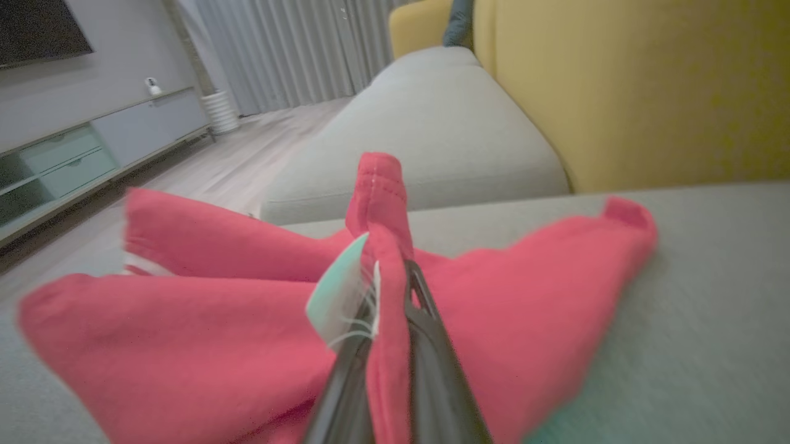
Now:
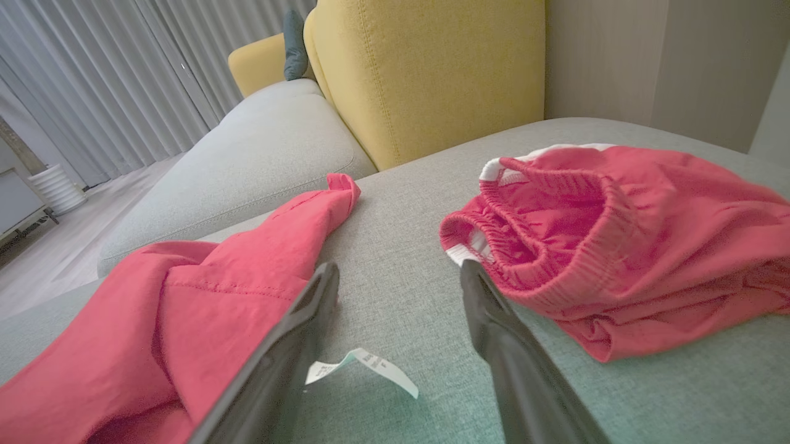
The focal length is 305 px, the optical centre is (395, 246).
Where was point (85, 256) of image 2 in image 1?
[233, 178]
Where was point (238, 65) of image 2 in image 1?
[398, 22]
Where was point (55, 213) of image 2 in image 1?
[215, 132]
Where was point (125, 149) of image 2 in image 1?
[278, 88]
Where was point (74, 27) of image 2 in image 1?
out of view
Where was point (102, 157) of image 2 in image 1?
[259, 91]
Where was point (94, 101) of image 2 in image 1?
[264, 38]
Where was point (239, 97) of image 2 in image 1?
[388, 53]
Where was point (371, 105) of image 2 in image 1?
[612, 101]
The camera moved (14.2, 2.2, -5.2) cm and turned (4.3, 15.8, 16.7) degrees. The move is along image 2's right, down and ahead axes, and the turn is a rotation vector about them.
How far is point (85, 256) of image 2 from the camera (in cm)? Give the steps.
In image 1: (233, 178)
Lens distortion: too large to triangulate
Depth ≈ 153.4 cm
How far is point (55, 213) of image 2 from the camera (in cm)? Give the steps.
In image 1: (215, 132)
Lens distortion: too large to triangulate
Depth ≈ 246.1 cm
